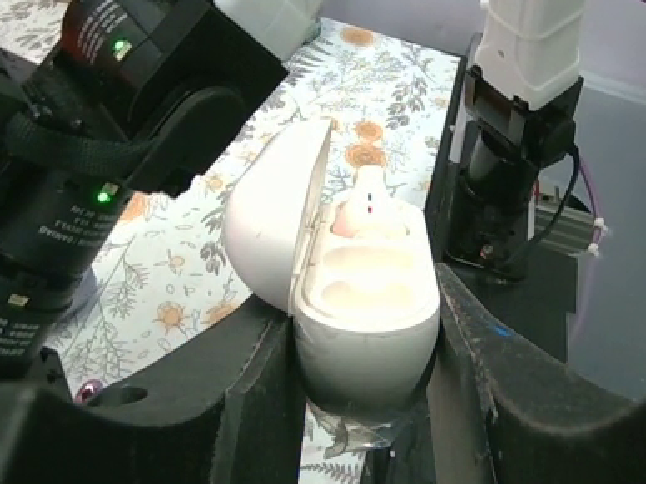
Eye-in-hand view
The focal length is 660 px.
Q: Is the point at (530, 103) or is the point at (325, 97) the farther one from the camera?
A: the point at (325, 97)
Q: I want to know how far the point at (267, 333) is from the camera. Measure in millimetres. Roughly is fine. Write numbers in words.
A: one hundred one millimetres
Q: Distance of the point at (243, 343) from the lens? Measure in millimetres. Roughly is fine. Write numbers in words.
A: ninety-seven millimetres
